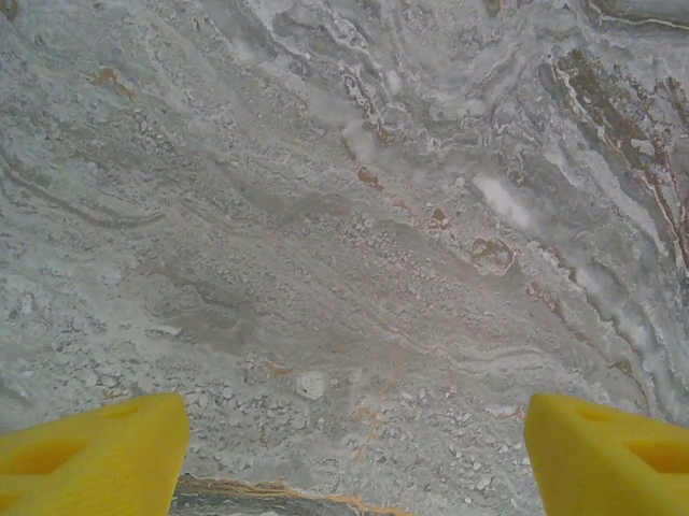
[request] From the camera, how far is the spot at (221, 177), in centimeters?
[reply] 15.1 centimeters
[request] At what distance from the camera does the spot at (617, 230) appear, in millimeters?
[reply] 206 millimeters
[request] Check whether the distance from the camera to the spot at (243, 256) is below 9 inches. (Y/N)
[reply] Y
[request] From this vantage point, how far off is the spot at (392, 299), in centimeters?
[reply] 16.6 centimeters
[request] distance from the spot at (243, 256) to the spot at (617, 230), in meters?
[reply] 0.179 meters
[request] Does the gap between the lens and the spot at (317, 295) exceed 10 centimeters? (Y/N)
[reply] Y
